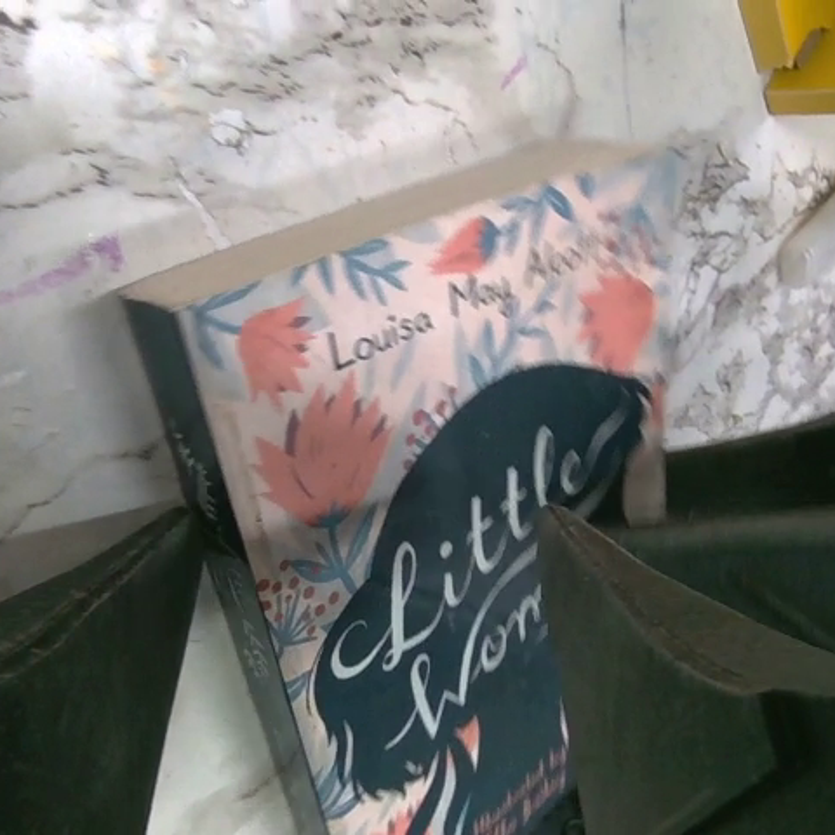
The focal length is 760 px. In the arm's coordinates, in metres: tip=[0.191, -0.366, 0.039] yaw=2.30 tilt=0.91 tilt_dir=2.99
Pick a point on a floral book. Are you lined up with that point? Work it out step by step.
Floral book: pixel (402, 355)
Going straight down, the gripper lands at: (356, 517)
Offset right in the picture ≈ 0.012 m
Offset up in the picture ≈ 0.031 m
Picture right, in the arm's axes = (cos(yaw), sin(yaw)) = (cos(2.30), sin(2.30)) = (-0.666, 0.746)
Picture up, in the arm's axes = (-sin(yaw), cos(yaw)) = (-0.746, -0.666)
Move = offset right * picture right + offset up * picture up = 0.012 * (-0.666, 0.746) + 0.031 * (-0.746, -0.666) = (-0.031, -0.012) m
Target = tip + move = (0.191, -0.366) + (-0.031, -0.012) = (0.160, -0.378) m
Length of the move = sqrt((-0.031)^2 + (-0.012)^2) = 0.033 m
Lined up (within 0.02 m)? 0.033 >= 0.02, so no
